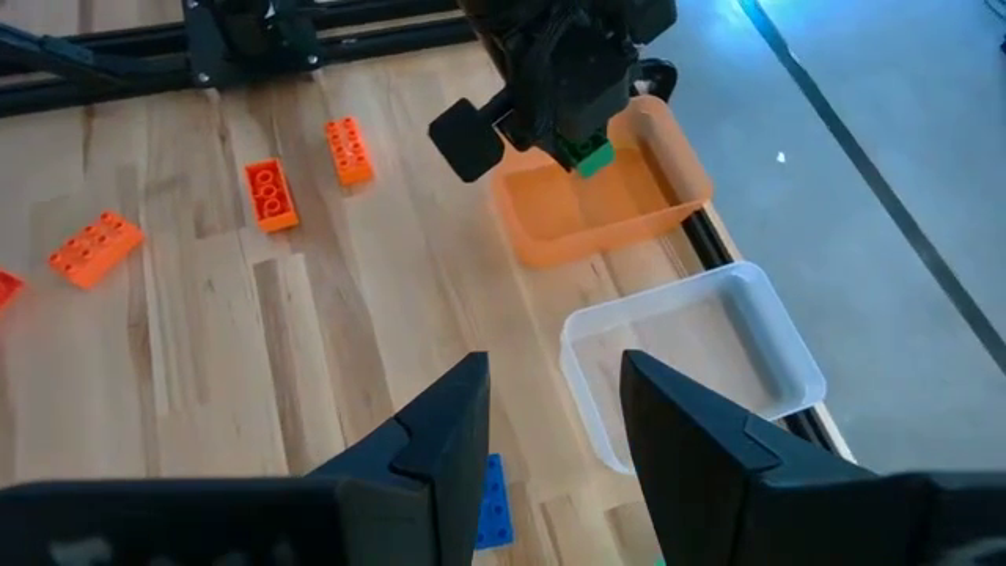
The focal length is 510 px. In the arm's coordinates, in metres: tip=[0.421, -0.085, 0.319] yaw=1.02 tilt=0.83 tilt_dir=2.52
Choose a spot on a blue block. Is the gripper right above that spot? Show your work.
Blue block: pixel (494, 511)
Where the gripper would land: (491, 491)
Gap right in the image ≈ 0.001 m
Gap up in the image ≈ -0.016 m
Image right, in the arm's axes = (cos(yaw), sin(yaw)) = (cos(1.02), sin(1.02)) = (0.523, 0.852)
Image up, in the arm's axes = (-sin(yaw), cos(yaw)) = (-0.852, 0.523)
Move = gap right × image right + gap up × image up = 0.001 × (0.523, 0.852) + (-0.016) × (-0.852, 0.523) = (0.014, -0.008) m
New position = tip + move = (0.421, -0.085) + (0.014, -0.008) = (0.435, -0.093) m
Distance to move = √(0.014² + (-0.008)²) = 0.016 m
Lined up (within 0.02 m)? 0.016 < 0.02, so yes
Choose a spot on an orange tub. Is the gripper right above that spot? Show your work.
Orange tub: pixel (574, 217)
Where the gripper would land: (491, 491)
Gap right in the image ≈ 0.075 m
Gap up in the image ≈ 0.254 m
Image right, in the arm's axes = (cos(yaw), sin(yaw)) = (cos(1.02), sin(1.02)) = (0.523, 0.852)
Image up, in the arm's axes = (-sin(yaw), cos(yaw)) = (-0.852, 0.523)
Move = gap right × image right + gap up × image up = 0.075 × (0.523, 0.852) + 0.254 × (-0.852, 0.523) = (-0.177, 0.197) m
New position = tip + move = (0.421, -0.085) + (-0.177, 0.197) = (0.244, 0.112) m
Distance to move = √((-0.177)² + 0.197²) = 0.265 m
Lined up (within 0.02 m)? 0.265 ≥ 0.02, so no
